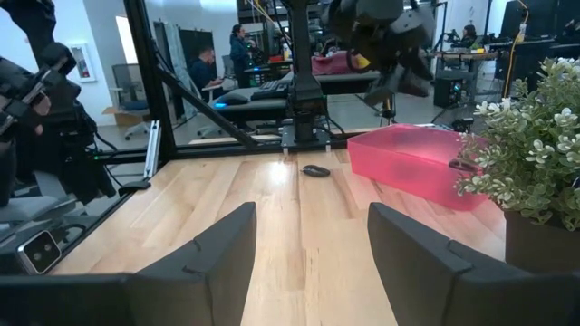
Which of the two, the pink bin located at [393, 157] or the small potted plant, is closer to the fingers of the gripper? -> the small potted plant
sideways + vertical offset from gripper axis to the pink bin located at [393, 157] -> right by 6.8 inches, down by 4.3 inches
